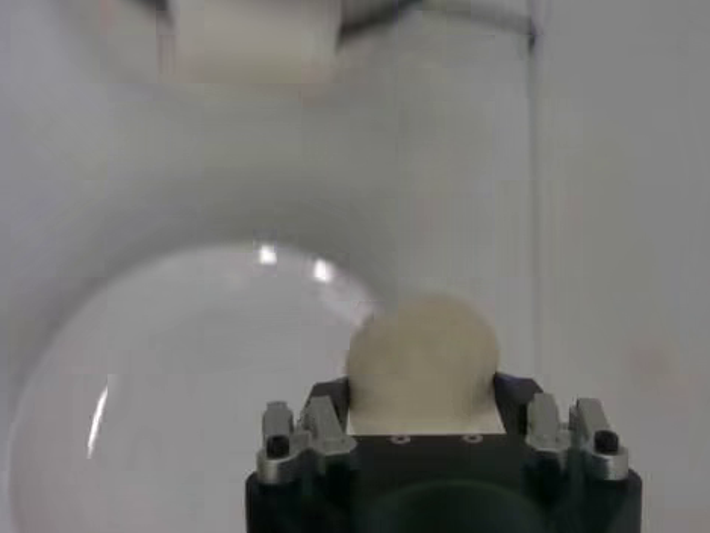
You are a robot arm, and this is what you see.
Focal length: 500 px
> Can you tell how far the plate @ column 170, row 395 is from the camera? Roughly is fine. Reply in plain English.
The distance between the camera and the plate @ column 170, row 395 comes out to 41 cm.
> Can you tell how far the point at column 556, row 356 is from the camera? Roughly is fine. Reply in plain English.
The distance between the camera and the point at column 556, row 356 comes out to 53 cm.
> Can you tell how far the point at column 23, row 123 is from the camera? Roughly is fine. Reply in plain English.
The distance between the camera and the point at column 23, row 123 comes out to 40 cm.
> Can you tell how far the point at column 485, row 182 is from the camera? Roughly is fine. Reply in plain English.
The distance between the camera and the point at column 485, row 182 comes out to 53 cm.
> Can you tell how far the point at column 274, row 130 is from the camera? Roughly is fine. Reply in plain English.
The distance between the camera and the point at column 274, row 130 comes out to 46 cm.
